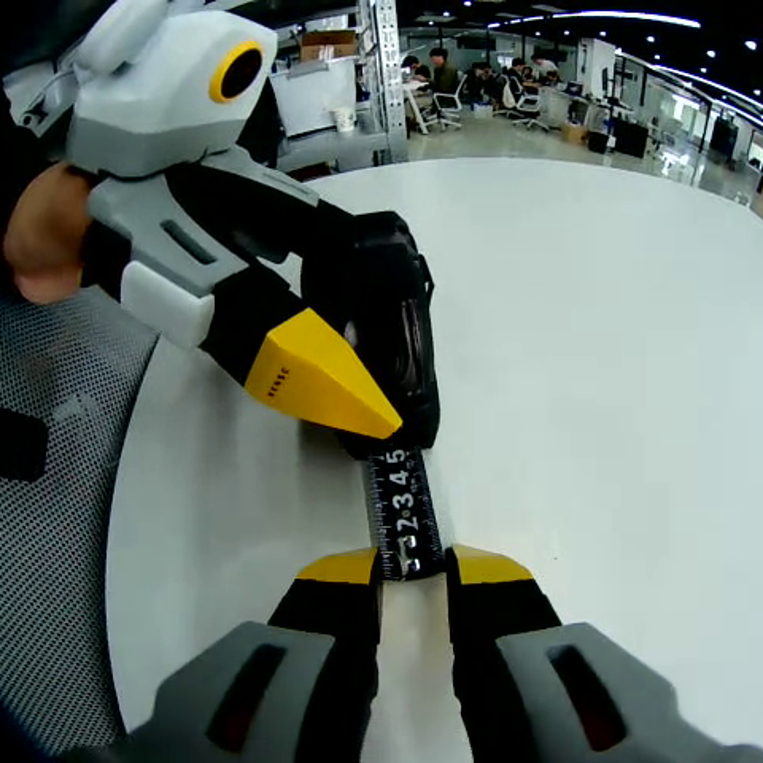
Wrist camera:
**Question:** Tell me how wide the tape measure is.
A: 2.5 cm B: 1.2 cm C: 0.6 cm
**Answer:** A: 2.5 cm

